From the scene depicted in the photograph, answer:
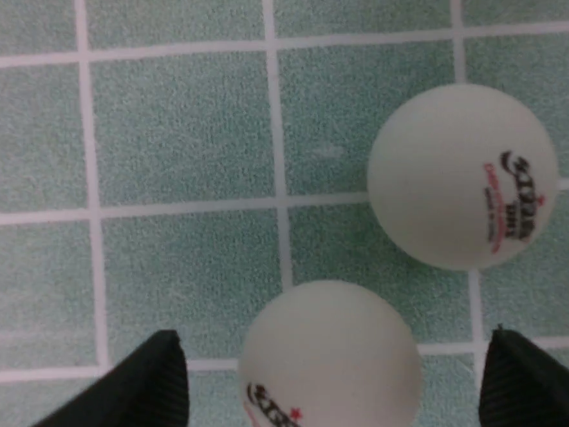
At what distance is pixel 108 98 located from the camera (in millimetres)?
154

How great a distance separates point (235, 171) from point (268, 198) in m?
0.011

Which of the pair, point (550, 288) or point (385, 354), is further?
point (550, 288)

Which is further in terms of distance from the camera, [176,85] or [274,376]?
[176,85]

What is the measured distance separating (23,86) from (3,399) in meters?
0.080

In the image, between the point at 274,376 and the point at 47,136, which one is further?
the point at 47,136

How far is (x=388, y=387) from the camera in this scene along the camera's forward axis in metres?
0.115

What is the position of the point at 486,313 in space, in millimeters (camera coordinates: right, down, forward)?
(52, 26, 145)

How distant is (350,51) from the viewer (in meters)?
0.149

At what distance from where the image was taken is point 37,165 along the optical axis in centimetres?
15.4

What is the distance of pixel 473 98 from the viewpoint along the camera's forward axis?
0.117m

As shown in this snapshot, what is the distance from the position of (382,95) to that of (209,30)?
47 millimetres

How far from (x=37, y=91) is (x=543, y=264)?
0.137m

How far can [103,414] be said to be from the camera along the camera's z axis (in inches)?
3.33

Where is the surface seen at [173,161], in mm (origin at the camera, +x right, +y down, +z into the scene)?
(-28, -13, 152)

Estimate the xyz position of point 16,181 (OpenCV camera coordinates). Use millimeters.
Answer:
(-68, -8, 154)

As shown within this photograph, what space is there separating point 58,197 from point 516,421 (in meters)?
0.119

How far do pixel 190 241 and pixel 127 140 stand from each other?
0.031m

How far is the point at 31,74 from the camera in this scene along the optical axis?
0.155 meters

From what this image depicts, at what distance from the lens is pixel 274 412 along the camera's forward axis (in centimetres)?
11.3

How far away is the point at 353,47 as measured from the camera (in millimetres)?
149
